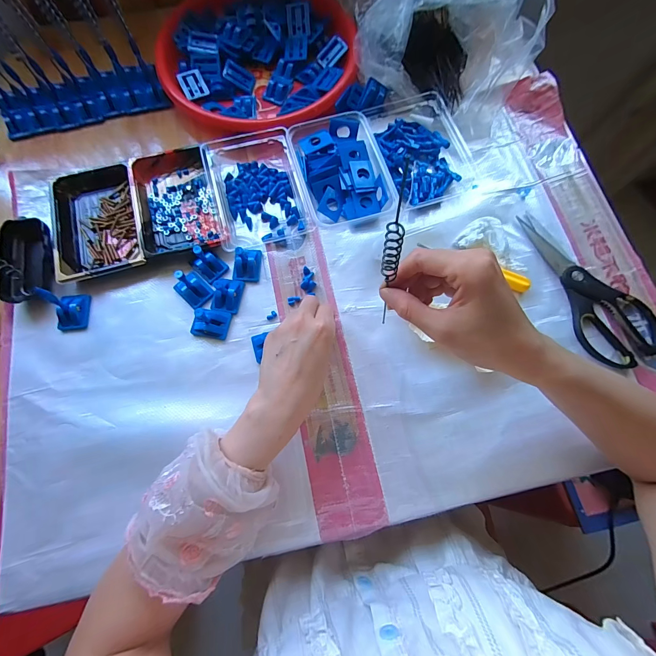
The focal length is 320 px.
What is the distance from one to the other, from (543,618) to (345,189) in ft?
1.60

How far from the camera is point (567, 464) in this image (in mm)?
342

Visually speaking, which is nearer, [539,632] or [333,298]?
[539,632]

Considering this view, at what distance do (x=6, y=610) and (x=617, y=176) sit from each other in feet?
6.48

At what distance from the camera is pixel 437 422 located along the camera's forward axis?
1.204 feet

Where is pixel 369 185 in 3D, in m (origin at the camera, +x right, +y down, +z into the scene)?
(0.056, -0.193, 0.434)

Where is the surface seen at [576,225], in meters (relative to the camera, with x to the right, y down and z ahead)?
(0.338, -0.139, 0.435)

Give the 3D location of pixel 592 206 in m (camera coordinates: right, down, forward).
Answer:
(0.368, -0.168, 0.445)

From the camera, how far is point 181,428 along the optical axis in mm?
368

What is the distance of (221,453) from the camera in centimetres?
27.9

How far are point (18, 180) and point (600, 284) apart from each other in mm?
796

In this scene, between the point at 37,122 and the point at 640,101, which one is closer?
the point at 37,122

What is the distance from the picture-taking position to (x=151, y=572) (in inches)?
9.86

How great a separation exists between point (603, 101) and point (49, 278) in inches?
63.74

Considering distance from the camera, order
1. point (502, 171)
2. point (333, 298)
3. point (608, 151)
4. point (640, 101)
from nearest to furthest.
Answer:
point (333, 298), point (502, 171), point (640, 101), point (608, 151)

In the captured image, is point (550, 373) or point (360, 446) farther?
point (360, 446)

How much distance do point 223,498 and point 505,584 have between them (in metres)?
0.27

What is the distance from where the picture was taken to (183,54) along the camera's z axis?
497mm

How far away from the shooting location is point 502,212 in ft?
1.46

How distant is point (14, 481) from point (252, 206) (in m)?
0.42

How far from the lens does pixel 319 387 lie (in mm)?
316

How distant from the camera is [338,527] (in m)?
0.34

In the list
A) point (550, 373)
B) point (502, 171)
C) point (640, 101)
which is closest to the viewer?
point (550, 373)
